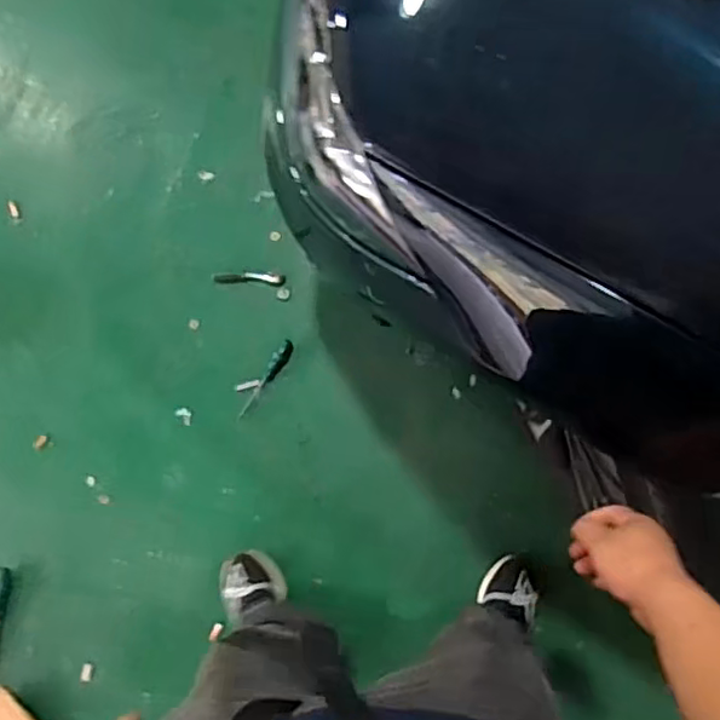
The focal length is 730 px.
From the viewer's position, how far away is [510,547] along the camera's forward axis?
132.9cm

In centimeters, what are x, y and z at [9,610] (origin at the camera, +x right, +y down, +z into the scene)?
(-70.4, 51.1, 148.8)

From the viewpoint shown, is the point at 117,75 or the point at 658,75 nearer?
the point at 658,75

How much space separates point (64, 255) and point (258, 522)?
69.2 centimetres

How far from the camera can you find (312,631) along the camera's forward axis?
59.3cm

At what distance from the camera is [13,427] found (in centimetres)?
154.5

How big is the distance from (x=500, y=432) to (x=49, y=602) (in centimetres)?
96.6

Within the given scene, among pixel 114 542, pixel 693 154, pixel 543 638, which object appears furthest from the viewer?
pixel 114 542

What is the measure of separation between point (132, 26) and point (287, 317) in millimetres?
694

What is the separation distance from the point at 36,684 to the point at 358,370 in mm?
903

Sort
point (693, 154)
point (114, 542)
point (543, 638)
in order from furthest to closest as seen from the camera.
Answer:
point (114, 542) → point (543, 638) → point (693, 154)

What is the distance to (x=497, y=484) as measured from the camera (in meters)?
1.344

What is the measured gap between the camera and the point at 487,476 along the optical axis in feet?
4.437

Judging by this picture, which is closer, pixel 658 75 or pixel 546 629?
pixel 658 75

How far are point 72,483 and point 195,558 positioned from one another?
30.0cm

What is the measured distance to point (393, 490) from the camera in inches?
54.75

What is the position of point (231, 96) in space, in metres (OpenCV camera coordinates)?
(-0.252, -0.521, 1.517)

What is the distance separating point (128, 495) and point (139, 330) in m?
0.334

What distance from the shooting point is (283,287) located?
146.5 cm

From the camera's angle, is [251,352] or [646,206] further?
[251,352]

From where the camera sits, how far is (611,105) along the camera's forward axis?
2.064 feet

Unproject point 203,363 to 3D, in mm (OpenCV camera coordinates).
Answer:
(-311, 14, 1495)

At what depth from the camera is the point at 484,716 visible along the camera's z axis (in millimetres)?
584
